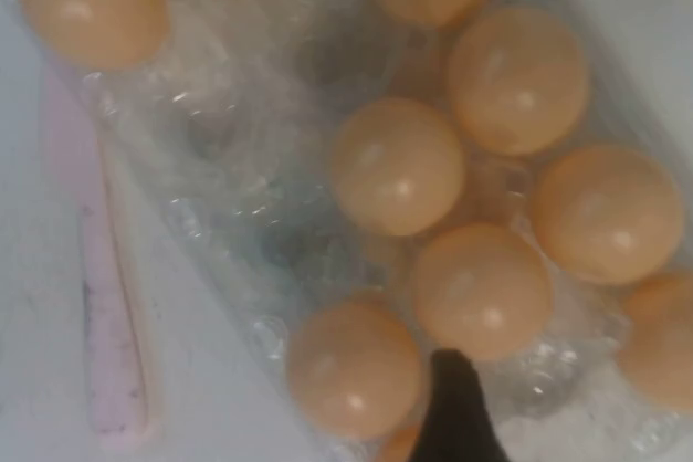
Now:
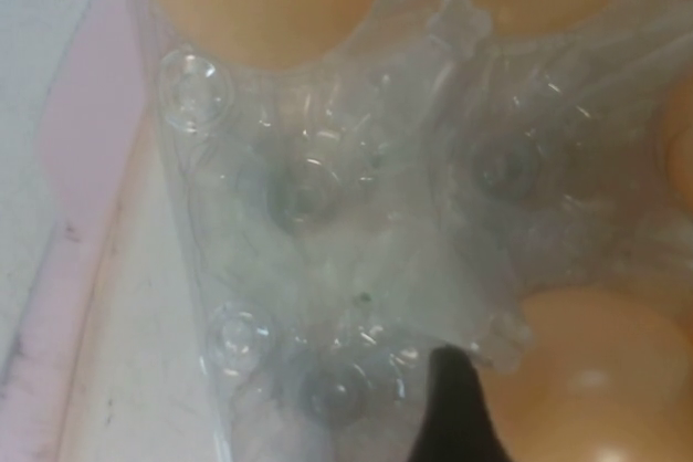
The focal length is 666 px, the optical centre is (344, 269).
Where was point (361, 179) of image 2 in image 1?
[237, 106]
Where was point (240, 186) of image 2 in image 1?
[171, 141]
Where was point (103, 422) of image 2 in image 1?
[152, 317]
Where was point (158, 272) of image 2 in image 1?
[147, 214]
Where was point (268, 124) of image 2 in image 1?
[171, 97]
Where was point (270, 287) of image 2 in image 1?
[213, 195]
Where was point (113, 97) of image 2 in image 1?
[80, 121]
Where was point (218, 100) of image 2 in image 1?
[137, 96]
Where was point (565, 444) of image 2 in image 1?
[376, 191]
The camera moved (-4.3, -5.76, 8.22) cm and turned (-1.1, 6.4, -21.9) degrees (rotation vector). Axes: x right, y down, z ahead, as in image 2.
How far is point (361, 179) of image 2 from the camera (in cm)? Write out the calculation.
Match in image 1: (237, 106)
Lens distortion: small
With the camera's turn undone = (237, 106) rotated by (1.1, -6.4, 21.9) degrees = (234, 46)
Parallax in y = 46 - 179 = -133 px
Pixels from centre = 46 - 269 = -223 px
Depth = (focal length * move down - pixels from centre * move ahead) / parallax = (666 * (-5.76) - (-223) * 8.22) / (-133) = (-3836.16 - (-1833.06)) / (-133) = -2003.1 / (-133) = 15.1 cm
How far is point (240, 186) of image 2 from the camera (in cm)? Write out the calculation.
Match in image 1: (171, 141)
Lens distortion: small
With the camera's turn undone = (171, 141) rotated by (1.1, -6.4, 21.9) degrees = (156, 52)
Parallax in y = 52 - 186 = -134 px
Pixels from centre = 52 - 269 = -217 px
Depth = (focal length * move down - pixels from centre * move ahead) / parallax = (666 * (-5.76) - (-217) * 8.22) / (-134) = (-3836.16 - (-1783.74)) / (-134) = -2052.42 / (-134) = 15.3 cm
